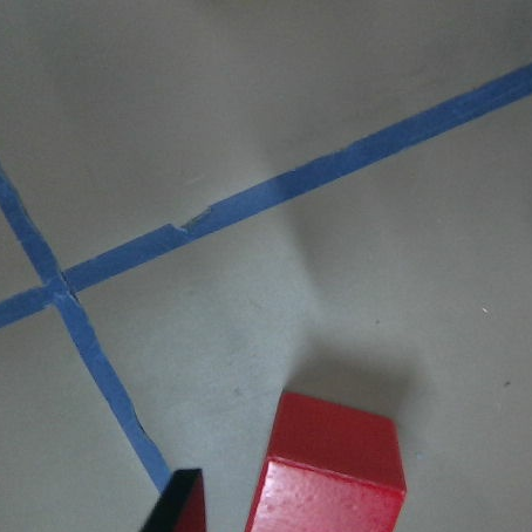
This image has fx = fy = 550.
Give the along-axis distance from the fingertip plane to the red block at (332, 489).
Roughly 2.4cm ahead of the tips.

